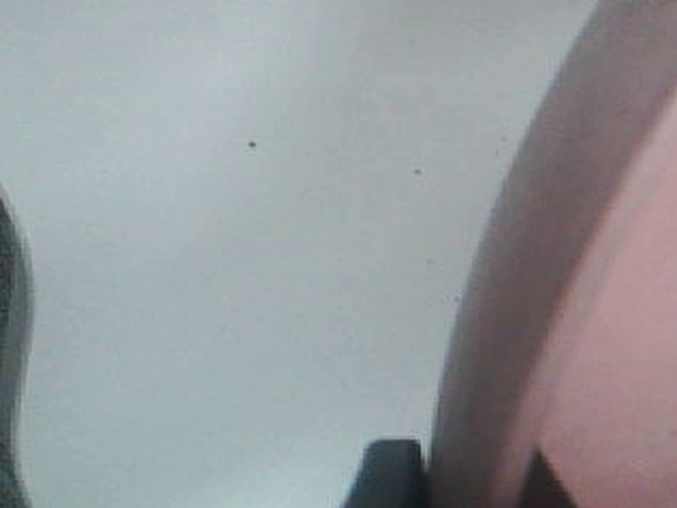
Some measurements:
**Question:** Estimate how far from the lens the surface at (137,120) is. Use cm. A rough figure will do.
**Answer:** Approximately 19 cm.

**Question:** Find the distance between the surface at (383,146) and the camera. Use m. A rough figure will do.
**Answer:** About 0.21 m.

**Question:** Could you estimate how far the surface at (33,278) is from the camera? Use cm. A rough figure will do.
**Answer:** Somewhere near 20 cm.

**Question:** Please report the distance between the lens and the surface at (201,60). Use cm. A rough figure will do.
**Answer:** Maybe 19 cm.

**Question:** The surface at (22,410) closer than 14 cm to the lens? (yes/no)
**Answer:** no

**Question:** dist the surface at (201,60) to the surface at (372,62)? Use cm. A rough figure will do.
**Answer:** Roughly 3 cm in a straight line.

